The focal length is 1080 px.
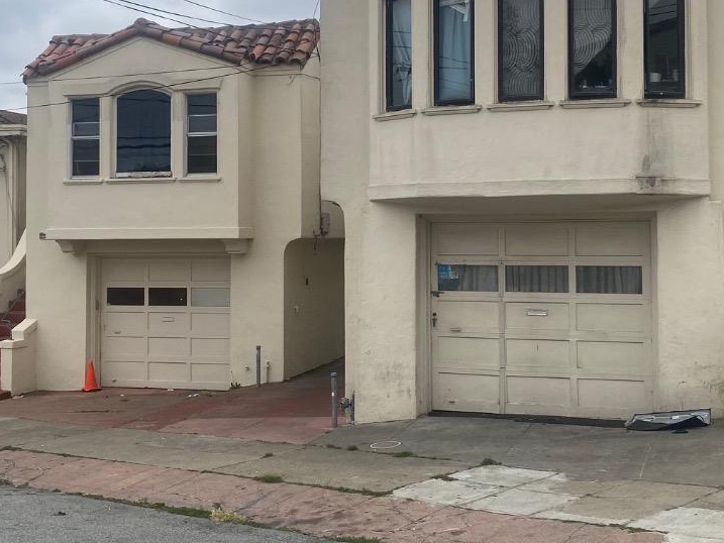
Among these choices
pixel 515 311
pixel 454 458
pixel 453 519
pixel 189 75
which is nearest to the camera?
pixel 453 519

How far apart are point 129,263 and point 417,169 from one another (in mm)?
7828

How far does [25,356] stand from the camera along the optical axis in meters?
18.8

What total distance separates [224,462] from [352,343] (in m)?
2.81

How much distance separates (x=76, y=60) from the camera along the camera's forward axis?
18.3 meters

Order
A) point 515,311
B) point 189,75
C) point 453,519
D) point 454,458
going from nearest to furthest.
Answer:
point 453,519 < point 454,458 < point 515,311 < point 189,75

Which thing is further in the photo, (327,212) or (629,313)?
(327,212)

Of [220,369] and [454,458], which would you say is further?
[220,369]

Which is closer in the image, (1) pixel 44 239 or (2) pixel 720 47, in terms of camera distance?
(2) pixel 720 47

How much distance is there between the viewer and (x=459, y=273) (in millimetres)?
13937

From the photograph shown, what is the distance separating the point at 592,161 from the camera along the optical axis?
12158 mm

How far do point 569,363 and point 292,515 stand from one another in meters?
5.14

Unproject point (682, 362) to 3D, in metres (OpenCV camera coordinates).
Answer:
(3.65, 1.03, 12.45)

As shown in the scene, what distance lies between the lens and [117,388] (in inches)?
749

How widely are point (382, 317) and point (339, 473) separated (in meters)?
3.08

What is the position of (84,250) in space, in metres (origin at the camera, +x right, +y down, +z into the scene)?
(-4.86, -0.37, 18.80)

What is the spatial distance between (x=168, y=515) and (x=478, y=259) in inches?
226

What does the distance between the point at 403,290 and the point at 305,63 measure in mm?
5739

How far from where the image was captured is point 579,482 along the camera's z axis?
10.0 metres

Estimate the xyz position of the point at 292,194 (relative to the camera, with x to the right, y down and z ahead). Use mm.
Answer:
(-1152, -1281, 17751)

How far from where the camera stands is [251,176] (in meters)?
17.9

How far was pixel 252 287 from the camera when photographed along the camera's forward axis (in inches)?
709

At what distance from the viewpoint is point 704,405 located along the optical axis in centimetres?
1237
